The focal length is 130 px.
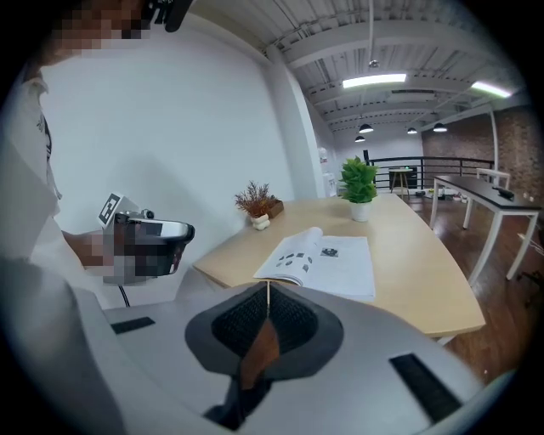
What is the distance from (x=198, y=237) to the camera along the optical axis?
61.3cm

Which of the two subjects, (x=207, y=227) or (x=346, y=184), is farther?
(x=207, y=227)

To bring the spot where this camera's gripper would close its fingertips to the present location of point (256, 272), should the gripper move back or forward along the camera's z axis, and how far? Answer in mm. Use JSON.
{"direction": "forward", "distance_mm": 313}

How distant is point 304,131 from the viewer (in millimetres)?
1346

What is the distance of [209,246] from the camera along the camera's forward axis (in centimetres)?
66.3

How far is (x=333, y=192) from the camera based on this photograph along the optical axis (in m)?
2.238

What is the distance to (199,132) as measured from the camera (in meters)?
0.591

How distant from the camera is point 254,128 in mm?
981

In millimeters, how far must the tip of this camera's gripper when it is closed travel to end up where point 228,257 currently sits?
506

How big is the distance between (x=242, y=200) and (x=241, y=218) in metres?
0.214

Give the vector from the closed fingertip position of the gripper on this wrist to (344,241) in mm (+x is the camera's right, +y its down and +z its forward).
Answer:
(275, 28, 314)

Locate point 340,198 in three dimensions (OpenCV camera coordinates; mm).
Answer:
(555, -165, 931)

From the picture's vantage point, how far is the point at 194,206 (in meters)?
0.599

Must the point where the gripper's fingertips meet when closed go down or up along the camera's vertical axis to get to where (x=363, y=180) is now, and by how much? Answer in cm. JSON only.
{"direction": "up", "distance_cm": 21.1}

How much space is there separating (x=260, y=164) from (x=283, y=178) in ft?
1.318

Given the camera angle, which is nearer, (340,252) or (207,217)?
(340,252)

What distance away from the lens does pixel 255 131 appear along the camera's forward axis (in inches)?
38.99

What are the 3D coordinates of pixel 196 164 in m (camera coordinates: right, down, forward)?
(-0.391, -0.294, 0.601)

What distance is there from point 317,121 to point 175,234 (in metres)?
4.777

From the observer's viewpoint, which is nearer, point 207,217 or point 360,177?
point 360,177

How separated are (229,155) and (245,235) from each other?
0.534 meters

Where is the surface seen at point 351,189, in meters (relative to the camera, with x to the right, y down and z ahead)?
(0.371, -0.134, 0.519)

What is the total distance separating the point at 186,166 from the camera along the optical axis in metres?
0.555

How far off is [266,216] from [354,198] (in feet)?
1.541

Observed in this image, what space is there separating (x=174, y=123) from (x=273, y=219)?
2.667 ft

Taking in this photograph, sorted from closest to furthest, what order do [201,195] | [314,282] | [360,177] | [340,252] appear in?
[314,282]
[340,252]
[360,177]
[201,195]

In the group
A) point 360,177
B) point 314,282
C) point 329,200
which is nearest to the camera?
point 314,282
